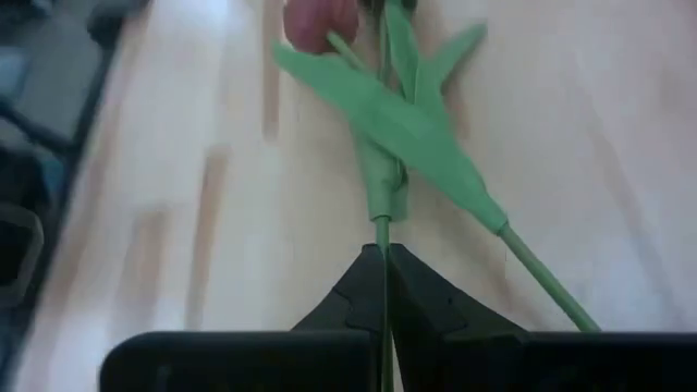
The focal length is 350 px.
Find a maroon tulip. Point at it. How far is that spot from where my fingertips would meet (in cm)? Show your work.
Where the fingertips would meet: pixel (383, 257), depth ~ 10.9 cm
Maroon tulip: pixel (313, 16), depth ~ 14.6 cm
Ahead = object depth - fingertip depth = 14.6 - 10.9 = 3.7 cm
Right of the fingertips ~ -2.6 cm
Down from the fingertips ~ -9.3 cm
Total distance = sqrt(ahead**2 + right**2 + down**2) = sqrt(3.7**2 + (-2.6)**2 + (-9.3)**2) = 10.3 cm
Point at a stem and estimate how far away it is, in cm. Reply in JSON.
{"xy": [546, 278], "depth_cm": 10.4}
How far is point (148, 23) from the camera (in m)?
0.266
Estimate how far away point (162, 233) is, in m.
0.175
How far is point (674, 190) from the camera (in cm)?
11.2
